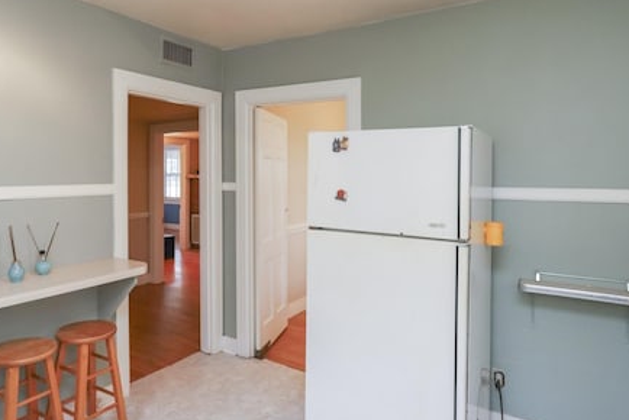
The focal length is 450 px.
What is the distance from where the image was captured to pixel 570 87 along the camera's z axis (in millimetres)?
2430

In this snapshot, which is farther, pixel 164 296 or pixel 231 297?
pixel 164 296

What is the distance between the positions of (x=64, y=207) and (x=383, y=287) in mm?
1765

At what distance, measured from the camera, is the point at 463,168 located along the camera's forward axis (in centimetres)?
192

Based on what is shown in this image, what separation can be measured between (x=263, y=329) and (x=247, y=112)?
175 centimetres

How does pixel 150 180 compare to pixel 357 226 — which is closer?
pixel 357 226

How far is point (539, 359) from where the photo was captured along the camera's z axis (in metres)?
2.61

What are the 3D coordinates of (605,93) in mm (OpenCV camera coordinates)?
(1442, -594, 2369)

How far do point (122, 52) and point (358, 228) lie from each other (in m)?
1.83

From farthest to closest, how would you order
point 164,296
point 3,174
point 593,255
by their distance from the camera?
point 164,296
point 593,255
point 3,174

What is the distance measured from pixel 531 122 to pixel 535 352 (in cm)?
125

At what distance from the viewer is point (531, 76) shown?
2.50 m

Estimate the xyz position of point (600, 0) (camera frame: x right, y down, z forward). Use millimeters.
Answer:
(1420, -1057, 2329)

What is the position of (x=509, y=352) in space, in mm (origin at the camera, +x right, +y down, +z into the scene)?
(1065, 783, 2673)

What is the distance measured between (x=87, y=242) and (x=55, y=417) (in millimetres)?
914

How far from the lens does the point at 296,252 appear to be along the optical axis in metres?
4.69

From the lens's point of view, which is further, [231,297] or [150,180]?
[150,180]

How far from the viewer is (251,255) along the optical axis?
139 inches

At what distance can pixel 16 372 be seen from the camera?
6.17ft

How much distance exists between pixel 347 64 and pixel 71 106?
5.77ft

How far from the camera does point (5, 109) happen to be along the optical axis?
206 centimetres

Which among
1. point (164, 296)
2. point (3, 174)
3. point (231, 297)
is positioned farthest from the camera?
point (164, 296)

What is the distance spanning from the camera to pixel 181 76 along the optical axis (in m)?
3.10
